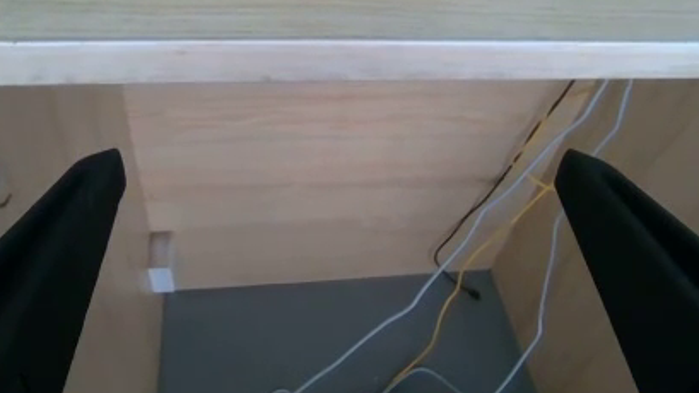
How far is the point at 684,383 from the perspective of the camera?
0.314ft

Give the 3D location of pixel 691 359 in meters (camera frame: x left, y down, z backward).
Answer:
(-0.054, 0.026, -0.094)

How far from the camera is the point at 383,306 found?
3.945 feet

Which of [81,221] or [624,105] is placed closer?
[81,221]

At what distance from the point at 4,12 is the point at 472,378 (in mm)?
1112

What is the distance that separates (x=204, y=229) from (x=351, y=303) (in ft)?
1.194

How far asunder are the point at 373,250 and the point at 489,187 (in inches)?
10.51

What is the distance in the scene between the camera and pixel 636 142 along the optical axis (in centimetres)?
85.5

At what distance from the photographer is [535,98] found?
935 millimetres

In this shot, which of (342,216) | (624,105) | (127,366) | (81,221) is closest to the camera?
(81,221)

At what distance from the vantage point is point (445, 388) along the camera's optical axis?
1121 mm

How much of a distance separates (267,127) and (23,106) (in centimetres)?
48.8

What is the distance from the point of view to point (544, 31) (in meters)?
0.215

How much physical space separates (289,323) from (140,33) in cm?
101.9

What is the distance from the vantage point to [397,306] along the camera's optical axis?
1207 mm

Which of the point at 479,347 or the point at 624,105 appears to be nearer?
the point at 624,105

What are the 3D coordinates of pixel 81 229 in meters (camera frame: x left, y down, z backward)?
(0.050, 0.006, -0.100)

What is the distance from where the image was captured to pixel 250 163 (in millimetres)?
913

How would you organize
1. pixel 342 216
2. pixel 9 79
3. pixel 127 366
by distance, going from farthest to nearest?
pixel 342 216 > pixel 127 366 > pixel 9 79

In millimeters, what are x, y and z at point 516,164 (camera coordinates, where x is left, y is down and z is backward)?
(-299, -55, -1044)

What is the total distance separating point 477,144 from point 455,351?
0.444 metres

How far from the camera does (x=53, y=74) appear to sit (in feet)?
0.577

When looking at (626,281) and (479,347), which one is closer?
(626,281)
